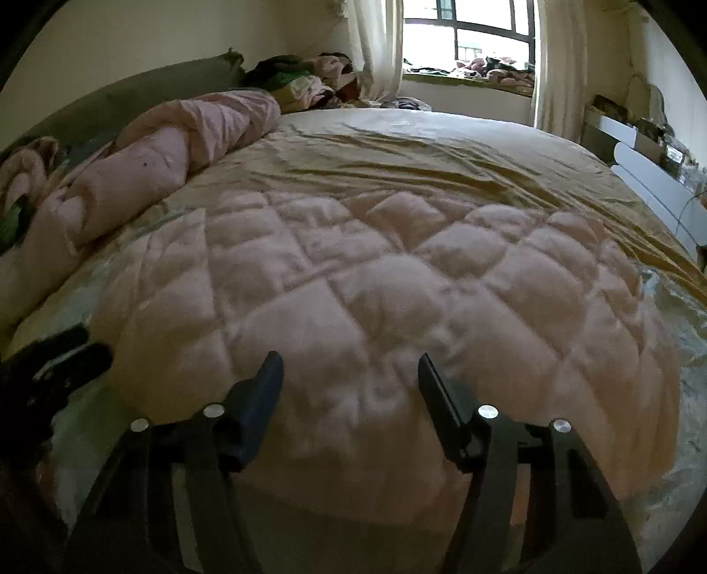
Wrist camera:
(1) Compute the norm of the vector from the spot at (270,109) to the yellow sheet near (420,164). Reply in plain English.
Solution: The spot at (270,109) and the yellow sheet near (420,164) are 72.4 centimeters apart.
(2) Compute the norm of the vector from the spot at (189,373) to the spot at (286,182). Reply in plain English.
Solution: The spot at (189,373) and the spot at (286,182) are 48.1 centimeters apart.
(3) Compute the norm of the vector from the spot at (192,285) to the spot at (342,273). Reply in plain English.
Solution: The spot at (192,285) and the spot at (342,273) are 10.6 centimeters apart.
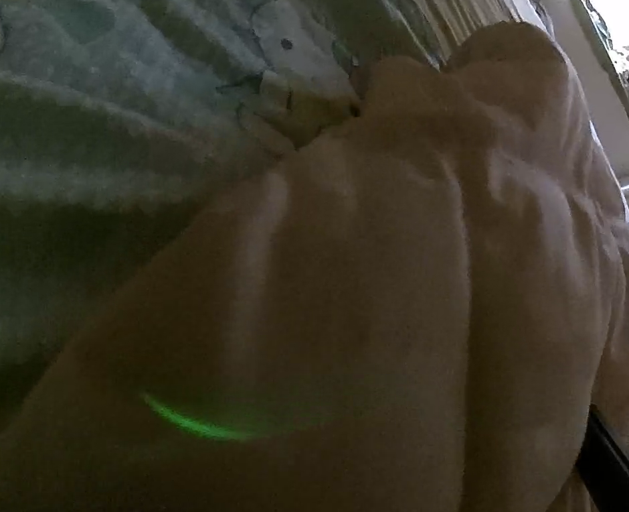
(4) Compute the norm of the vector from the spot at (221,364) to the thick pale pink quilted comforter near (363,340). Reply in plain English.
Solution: The spot at (221,364) and the thick pale pink quilted comforter near (363,340) are 2.4 centimeters apart.
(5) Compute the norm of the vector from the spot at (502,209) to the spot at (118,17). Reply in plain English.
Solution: The spot at (502,209) and the spot at (118,17) are 14.8 centimeters apart.
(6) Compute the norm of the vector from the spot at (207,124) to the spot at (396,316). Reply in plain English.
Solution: The spot at (207,124) and the spot at (396,316) are 9.8 centimeters apart.
